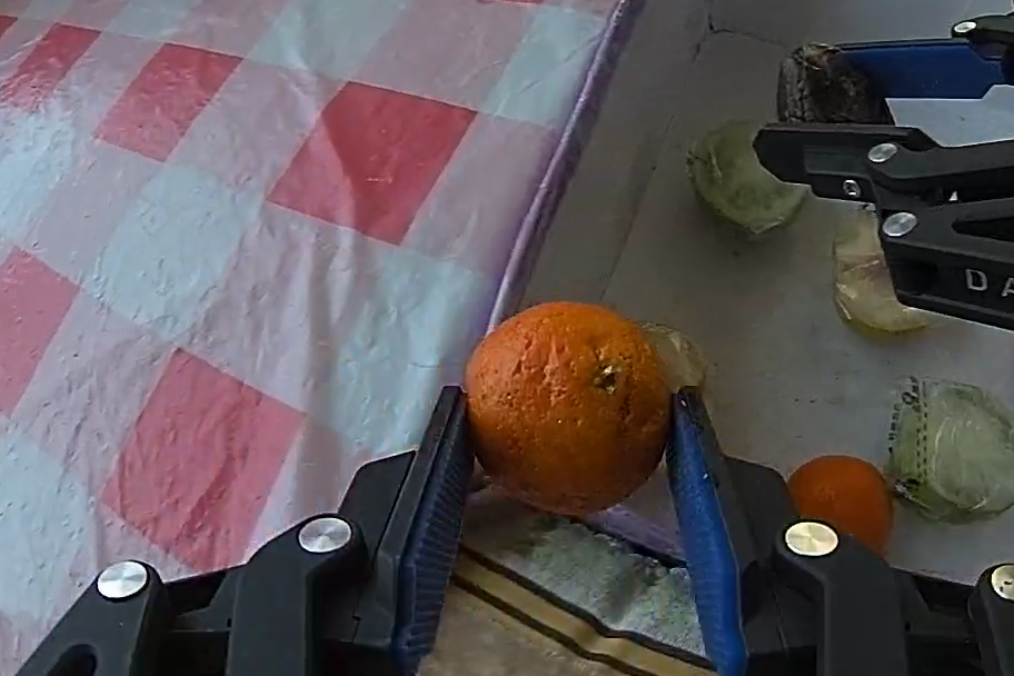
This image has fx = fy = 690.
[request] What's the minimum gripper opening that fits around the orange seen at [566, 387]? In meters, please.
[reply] Around 0.034 m
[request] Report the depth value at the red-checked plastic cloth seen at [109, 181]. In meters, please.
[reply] Around 0.223 m
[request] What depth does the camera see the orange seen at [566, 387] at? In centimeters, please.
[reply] Around 10.7 cm
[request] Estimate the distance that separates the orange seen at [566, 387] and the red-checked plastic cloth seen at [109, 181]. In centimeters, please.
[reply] Around 21.9 cm
